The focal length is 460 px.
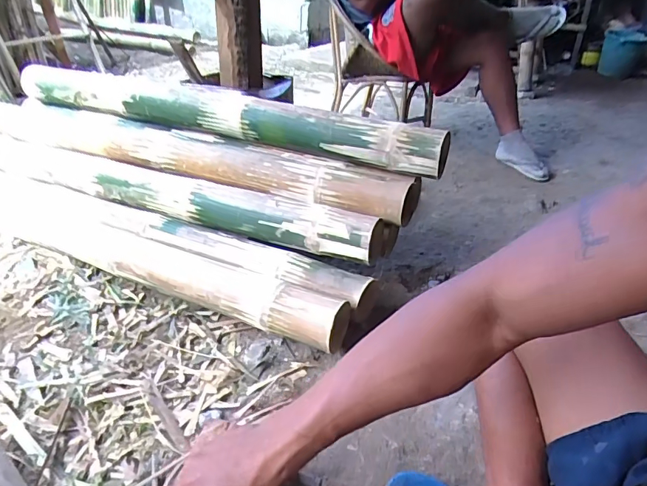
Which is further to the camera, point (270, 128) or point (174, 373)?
point (270, 128)

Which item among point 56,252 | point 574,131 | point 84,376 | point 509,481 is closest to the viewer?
point 509,481

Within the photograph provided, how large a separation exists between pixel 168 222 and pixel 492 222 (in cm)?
96.8

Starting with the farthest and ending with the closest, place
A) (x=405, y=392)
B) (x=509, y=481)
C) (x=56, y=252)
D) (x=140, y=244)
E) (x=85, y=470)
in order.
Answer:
(x=56, y=252) > (x=140, y=244) > (x=85, y=470) > (x=509, y=481) > (x=405, y=392)

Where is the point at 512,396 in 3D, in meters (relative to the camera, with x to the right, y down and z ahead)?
(0.210, 0.170, 0.496)

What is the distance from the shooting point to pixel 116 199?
1.293m

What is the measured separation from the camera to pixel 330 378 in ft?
1.348

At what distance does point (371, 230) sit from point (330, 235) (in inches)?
3.66

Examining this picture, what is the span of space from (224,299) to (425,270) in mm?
538

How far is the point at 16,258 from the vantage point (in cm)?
128.2

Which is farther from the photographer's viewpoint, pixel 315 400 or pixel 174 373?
pixel 174 373

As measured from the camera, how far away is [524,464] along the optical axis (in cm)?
48.7

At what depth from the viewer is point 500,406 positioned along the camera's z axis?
515mm

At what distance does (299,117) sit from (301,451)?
91.6cm

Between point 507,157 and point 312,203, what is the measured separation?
116.1 cm

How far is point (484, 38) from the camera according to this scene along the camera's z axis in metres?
1.908

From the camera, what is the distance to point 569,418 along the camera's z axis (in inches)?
19.31

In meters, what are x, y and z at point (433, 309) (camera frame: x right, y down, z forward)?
(0.092, 0.055, 0.379)

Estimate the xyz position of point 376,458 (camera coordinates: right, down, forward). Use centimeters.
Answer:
(8.2, 33.3, 70.1)

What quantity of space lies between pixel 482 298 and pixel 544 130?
92.51 inches

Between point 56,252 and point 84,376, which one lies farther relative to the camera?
point 56,252

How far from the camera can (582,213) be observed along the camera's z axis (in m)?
0.293

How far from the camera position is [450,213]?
1.516 metres
